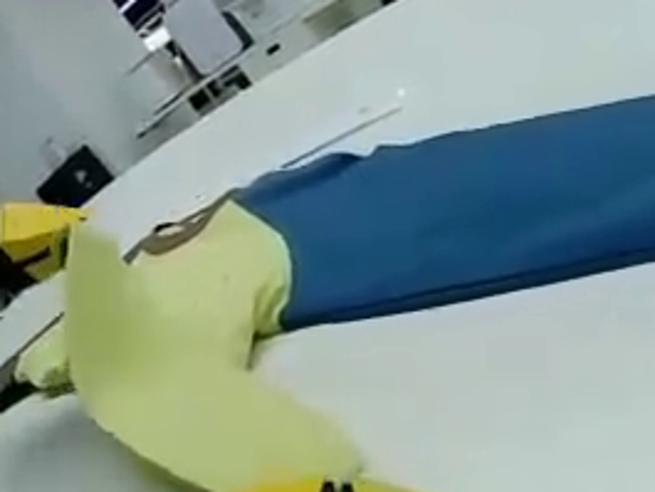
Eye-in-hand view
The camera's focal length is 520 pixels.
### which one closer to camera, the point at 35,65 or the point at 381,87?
the point at 381,87

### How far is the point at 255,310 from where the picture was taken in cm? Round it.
about 25 centimetres

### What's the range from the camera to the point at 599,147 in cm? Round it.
about 20 centimetres

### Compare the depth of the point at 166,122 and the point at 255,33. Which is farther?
the point at 166,122

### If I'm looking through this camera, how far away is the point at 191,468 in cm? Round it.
about 17 centimetres

